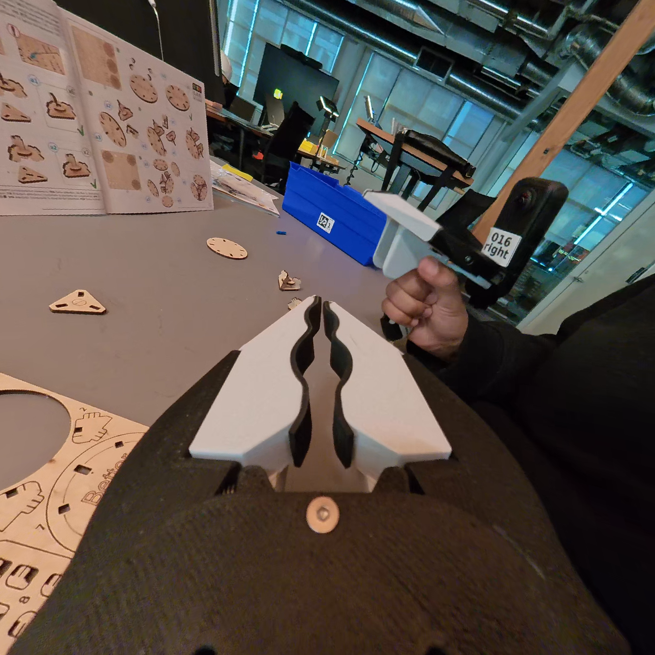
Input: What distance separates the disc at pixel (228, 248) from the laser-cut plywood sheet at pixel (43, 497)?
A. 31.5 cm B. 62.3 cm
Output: A. 31.5 cm
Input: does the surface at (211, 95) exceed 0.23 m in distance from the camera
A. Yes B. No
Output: A. Yes
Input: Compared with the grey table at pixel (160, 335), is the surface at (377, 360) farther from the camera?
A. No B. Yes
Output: A. No
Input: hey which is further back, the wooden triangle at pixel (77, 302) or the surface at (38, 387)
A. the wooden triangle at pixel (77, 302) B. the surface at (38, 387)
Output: A. the wooden triangle at pixel (77, 302)
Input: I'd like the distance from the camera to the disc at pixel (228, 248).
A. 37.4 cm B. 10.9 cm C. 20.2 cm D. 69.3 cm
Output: A. 37.4 cm
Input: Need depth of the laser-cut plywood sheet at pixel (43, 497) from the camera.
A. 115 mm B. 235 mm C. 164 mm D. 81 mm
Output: A. 115 mm
